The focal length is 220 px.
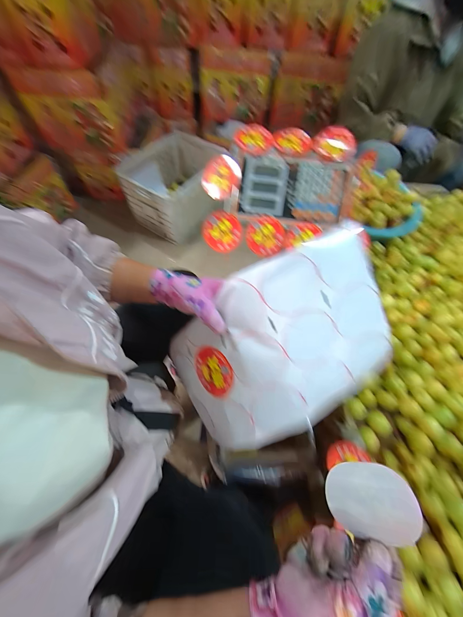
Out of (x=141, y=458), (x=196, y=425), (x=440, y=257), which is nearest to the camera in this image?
(x=141, y=458)

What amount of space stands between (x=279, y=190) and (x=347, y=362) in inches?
13.42

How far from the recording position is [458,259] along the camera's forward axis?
57.4cm

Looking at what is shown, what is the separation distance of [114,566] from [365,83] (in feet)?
4.616

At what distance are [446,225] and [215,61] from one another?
124.3 centimetres

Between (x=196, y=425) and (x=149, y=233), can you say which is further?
(x=149, y=233)

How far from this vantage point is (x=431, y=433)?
1.347 ft

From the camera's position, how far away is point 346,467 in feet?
0.794

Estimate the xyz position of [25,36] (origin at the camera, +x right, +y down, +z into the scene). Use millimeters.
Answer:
(-748, -986, 804)

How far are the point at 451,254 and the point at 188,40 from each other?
4.885ft

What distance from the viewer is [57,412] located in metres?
0.187

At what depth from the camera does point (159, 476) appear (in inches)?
14.05

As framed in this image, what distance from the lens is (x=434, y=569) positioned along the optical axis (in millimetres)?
333

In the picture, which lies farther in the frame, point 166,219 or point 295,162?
point 166,219

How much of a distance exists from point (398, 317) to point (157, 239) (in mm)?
1123

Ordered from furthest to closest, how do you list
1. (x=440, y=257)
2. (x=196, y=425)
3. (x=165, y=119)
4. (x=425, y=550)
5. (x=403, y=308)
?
(x=165, y=119) → (x=196, y=425) → (x=440, y=257) → (x=403, y=308) → (x=425, y=550)

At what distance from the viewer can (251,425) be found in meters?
0.323

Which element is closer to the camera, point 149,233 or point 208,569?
point 208,569

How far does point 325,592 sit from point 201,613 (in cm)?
12.0

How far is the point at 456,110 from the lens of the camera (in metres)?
0.850

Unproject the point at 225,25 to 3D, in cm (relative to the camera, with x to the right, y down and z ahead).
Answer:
(-2.6, -132.0, 103.1)

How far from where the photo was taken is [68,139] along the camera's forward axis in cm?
106.2

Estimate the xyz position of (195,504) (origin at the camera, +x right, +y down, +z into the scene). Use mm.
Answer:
(-62, 337, 382)
